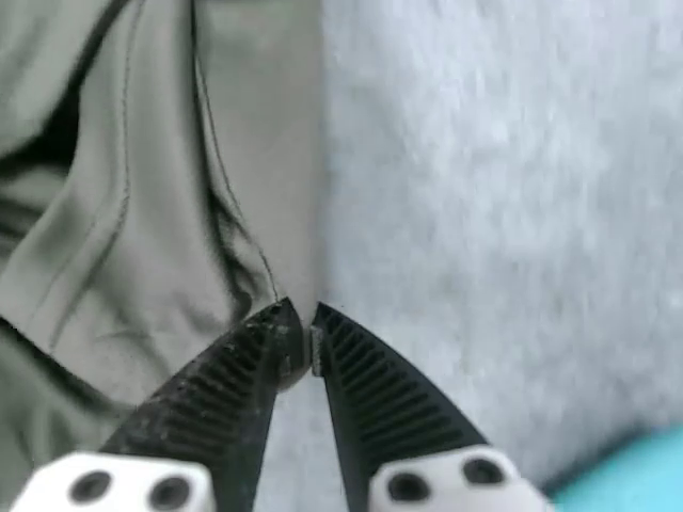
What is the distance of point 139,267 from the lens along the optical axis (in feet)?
0.515

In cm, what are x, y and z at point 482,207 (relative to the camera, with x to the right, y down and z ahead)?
(5.3, -1.5, 17.4)

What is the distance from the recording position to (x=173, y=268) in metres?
0.155

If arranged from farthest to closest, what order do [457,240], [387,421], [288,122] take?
[457,240] → [288,122] → [387,421]

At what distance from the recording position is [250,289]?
16.1 cm

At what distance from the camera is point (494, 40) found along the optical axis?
0.159 meters

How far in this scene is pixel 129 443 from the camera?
8.3 centimetres

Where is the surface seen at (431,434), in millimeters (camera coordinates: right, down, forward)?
(17, 33, 87)

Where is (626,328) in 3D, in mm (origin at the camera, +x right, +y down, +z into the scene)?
(114, 31, 191)

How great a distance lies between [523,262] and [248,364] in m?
0.117

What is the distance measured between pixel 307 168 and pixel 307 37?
0.040m

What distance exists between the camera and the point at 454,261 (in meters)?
0.180

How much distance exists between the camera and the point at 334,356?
0.114 meters

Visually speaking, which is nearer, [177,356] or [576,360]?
[177,356]

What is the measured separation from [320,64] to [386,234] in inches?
2.44

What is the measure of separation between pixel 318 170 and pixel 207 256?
4.6 cm

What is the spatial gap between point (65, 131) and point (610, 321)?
0.680ft

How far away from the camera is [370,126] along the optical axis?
16.4 centimetres

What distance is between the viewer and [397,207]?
6.81 inches

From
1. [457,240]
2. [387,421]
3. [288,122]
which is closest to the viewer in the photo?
[387,421]

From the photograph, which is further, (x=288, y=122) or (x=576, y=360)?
(x=576, y=360)

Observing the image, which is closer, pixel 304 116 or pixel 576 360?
pixel 304 116

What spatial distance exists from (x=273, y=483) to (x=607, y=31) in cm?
21.0
